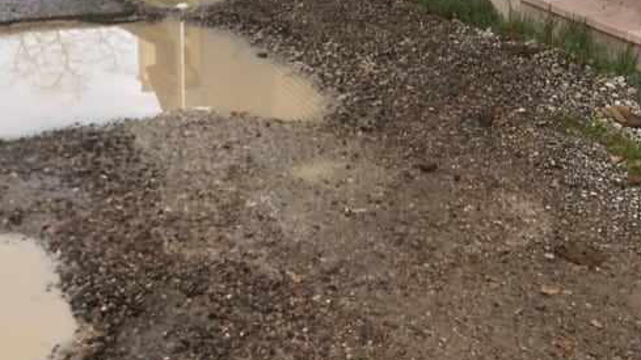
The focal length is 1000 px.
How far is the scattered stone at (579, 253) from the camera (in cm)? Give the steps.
Opposite edges: (555, 246), (603, 262)
Physical size ≈ 20.3 cm
Size in pixels = sqrt((603 - 555)^2 + (262 - 246)^2) = 51 px
Distance = focal length * physical size / size in pixels = 1000 * 20.3 / 51 = 398.0 cm
